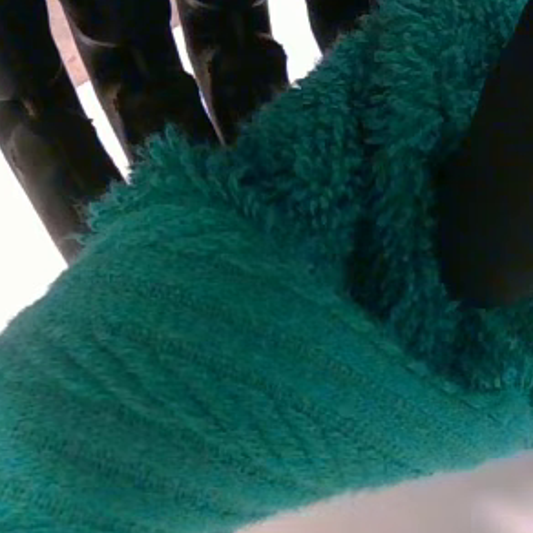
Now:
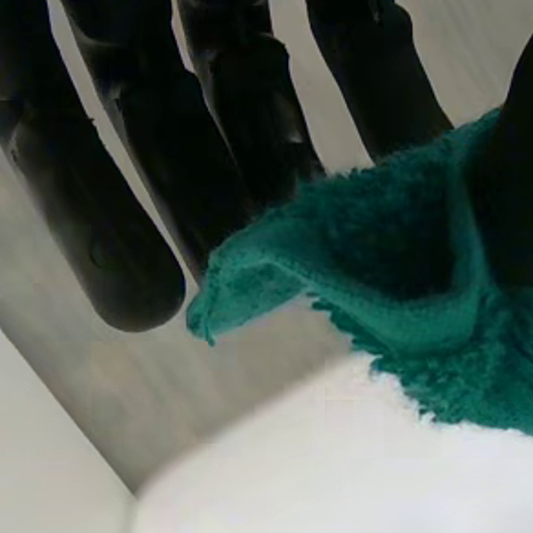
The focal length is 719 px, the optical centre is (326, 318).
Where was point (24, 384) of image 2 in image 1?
out of view
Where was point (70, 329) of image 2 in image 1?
out of view
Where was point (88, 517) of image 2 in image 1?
out of view
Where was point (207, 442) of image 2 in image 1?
out of view
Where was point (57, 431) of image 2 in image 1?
out of view
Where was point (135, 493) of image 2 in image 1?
out of view
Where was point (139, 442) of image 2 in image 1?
out of view
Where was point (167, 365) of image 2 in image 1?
out of view
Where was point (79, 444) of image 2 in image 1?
out of view
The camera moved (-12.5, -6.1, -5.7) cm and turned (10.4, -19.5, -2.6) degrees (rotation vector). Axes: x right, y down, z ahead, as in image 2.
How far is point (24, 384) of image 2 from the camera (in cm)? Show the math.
In image 1: out of view, so can't triangulate
Depth by eye ≈ 70.7 cm
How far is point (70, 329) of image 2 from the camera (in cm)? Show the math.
In image 1: out of view, so can't triangulate
Depth by eye ≈ 74.8 cm
